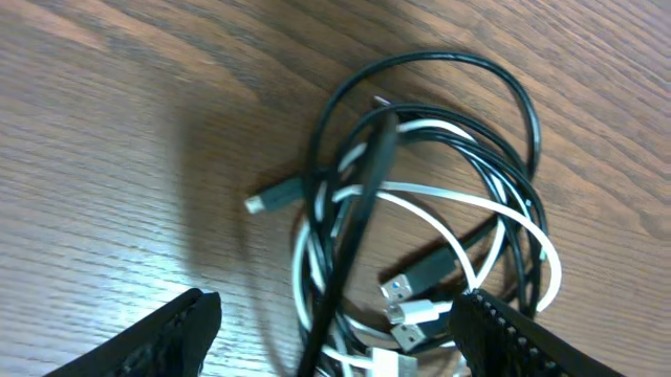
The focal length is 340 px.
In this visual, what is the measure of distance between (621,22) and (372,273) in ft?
0.68

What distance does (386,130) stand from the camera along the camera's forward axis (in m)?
0.16

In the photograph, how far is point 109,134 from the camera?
134 mm

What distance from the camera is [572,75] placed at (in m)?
0.19

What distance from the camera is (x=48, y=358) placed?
13.3 cm

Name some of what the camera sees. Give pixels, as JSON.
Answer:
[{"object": "black cable", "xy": [451, 61]}, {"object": "white cable", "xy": [424, 190]}]

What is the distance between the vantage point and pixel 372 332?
0.553 ft

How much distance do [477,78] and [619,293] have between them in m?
0.17

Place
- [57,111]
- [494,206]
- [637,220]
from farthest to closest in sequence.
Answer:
[637,220] → [494,206] → [57,111]

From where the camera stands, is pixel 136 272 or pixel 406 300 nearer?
pixel 136 272

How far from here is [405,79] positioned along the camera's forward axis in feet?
0.54

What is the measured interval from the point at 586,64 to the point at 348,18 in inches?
5.65

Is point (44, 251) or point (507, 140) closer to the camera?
point (44, 251)

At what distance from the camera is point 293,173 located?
0.504 ft

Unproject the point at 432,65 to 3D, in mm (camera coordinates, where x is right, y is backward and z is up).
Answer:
(47, -168, 61)

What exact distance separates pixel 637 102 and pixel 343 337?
0.22 meters

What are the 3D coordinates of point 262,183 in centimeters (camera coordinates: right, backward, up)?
(-3.3, -15.0, 0.2)

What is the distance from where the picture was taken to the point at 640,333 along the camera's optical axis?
0.716 ft
